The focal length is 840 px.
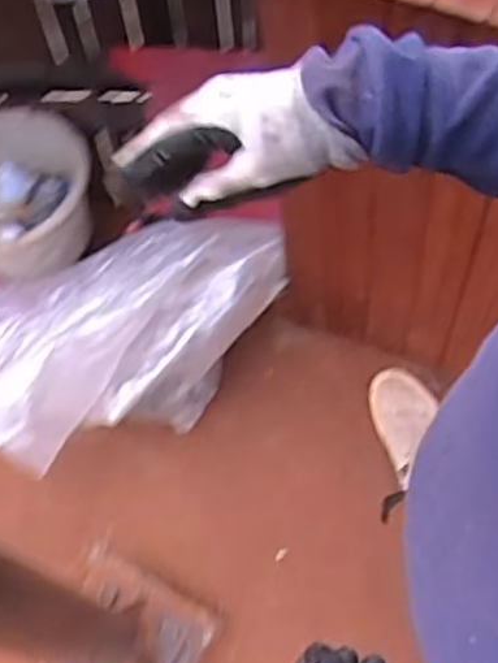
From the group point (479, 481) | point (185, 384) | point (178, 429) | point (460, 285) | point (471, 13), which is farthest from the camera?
point (178, 429)

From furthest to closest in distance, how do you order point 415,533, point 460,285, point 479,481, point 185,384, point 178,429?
point 178,429, point 185,384, point 460,285, point 415,533, point 479,481

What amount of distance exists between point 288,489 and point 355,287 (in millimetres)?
363

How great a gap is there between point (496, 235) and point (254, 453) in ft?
2.013

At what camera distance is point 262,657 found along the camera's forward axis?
1.292 meters

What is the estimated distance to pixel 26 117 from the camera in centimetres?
133.6

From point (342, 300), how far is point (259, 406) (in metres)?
0.277

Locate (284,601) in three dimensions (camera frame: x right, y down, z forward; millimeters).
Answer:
(55, 411, 1323)

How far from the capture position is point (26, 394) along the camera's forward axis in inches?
45.00

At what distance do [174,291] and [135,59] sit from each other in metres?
0.395

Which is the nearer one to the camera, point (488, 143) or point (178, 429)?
point (488, 143)

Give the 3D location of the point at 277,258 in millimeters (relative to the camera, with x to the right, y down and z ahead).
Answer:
(44, -113, 1279)

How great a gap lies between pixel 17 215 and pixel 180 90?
0.342 metres

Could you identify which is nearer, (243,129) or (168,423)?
(243,129)

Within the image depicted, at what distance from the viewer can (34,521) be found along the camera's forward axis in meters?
1.369

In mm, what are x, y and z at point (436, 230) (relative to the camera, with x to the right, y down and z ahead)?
(243, -131, 1071)

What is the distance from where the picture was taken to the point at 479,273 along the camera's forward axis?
1034 mm

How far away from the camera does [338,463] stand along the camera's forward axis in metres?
1.398

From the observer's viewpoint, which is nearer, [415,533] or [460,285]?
[415,533]

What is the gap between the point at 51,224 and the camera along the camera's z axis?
1.306 metres

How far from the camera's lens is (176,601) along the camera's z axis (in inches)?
48.16

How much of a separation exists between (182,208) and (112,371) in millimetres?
711

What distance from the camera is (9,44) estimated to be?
134.7 centimetres
